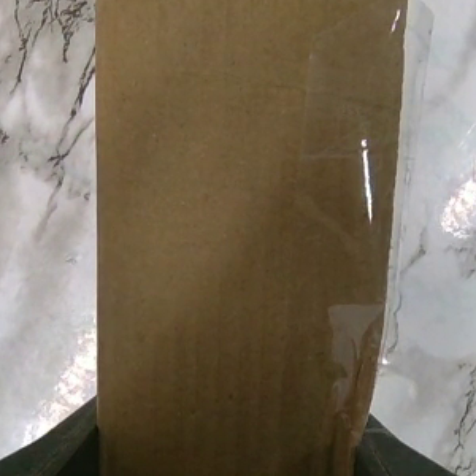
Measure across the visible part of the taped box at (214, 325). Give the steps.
True size ≈ 5.0 cm
Edges: (99, 325), (383, 325)
Size in pixels = 383 − 99 = 284 px
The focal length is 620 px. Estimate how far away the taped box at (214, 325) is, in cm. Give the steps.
Depth = focal length × true size / size in pixels = 620 × 5.0 / 284 = 10.9 cm
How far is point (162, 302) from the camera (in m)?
0.110
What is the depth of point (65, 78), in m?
0.193
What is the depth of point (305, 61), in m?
0.100
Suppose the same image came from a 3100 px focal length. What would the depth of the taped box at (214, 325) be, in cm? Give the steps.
Depth = focal length × true size / size in pixels = 3100 × 5.0 / 284 = 54.6 cm
